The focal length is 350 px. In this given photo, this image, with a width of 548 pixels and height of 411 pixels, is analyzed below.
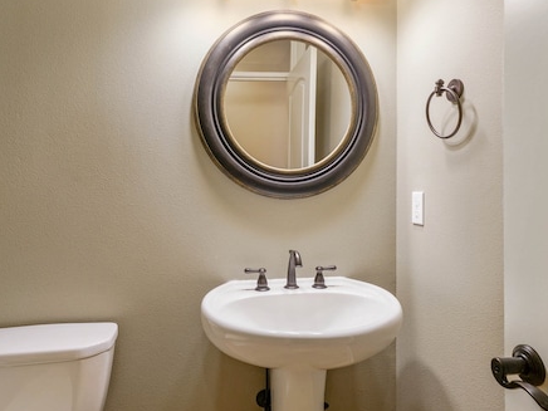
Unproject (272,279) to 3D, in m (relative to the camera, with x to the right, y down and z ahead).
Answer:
(-0.01, 0.29, 1.38)

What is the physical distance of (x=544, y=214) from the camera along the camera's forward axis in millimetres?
546

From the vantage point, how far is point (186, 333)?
4.44 feet

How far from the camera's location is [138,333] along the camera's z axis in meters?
1.33

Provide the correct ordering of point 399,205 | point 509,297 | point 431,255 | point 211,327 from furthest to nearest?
point 399,205 → point 431,255 → point 211,327 → point 509,297

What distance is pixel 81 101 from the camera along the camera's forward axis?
1.27 meters

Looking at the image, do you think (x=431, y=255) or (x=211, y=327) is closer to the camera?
(x=211, y=327)

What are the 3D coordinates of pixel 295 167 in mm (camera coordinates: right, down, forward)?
(87, -152, 1381)

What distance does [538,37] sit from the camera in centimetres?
55

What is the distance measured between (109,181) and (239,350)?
79 cm

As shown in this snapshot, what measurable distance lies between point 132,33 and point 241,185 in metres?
0.71

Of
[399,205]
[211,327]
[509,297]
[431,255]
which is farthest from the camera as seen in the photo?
[399,205]

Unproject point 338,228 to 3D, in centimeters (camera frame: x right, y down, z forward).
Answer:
(26, 9, 142)

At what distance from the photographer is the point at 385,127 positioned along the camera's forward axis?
1.43 metres

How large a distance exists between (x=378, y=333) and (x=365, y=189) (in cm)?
64

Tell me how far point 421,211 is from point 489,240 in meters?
0.32

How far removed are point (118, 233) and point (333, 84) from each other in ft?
3.32

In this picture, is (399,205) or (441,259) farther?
(399,205)

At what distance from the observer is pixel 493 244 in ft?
3.04

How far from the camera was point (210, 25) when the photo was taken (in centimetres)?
132

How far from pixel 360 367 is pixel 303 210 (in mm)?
676

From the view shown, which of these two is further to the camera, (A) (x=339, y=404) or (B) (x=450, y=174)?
(A) (x=339, y=404)

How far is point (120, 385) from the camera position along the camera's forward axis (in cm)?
132
